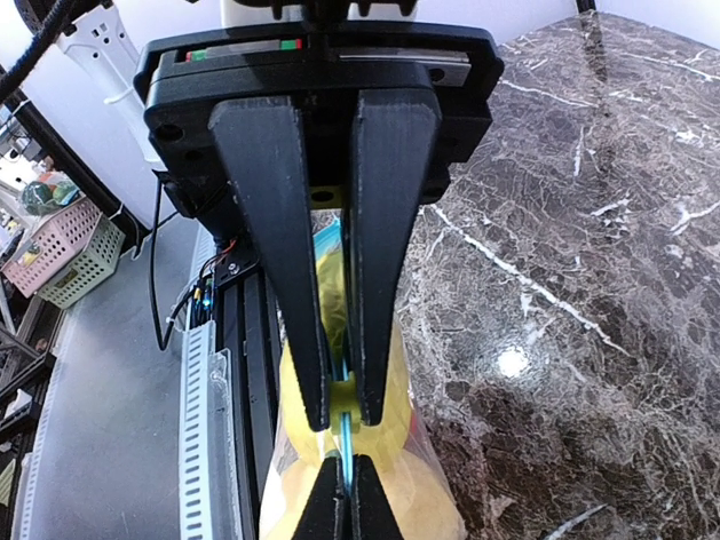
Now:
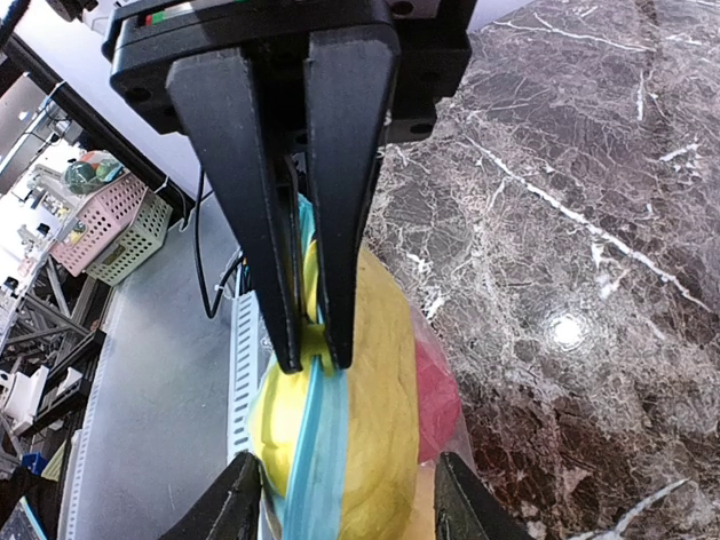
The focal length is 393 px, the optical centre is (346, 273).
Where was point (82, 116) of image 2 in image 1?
[42, 135]
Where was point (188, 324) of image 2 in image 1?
[139, 354]
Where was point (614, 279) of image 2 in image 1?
[540, 327]
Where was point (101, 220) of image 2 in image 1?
[55, 243]
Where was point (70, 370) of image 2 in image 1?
[19, 392]
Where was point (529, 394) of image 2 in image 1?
[458, 430]
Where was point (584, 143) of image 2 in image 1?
[521, 197]
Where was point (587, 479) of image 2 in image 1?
[512, 506]
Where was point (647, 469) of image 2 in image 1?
[567, 497]
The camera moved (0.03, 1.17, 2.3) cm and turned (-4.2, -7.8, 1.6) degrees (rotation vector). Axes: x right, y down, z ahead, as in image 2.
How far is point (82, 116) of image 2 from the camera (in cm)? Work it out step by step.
Match in image 1: (42, 135)
Lens distortion: too large to triangulate
Estimated depth ≈ 54.6 cm
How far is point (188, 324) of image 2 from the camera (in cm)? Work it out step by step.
Match in image 1: (139, 354)
Lens distortion: too large to triangulate
Estimated depth ≈ 47.2 cm
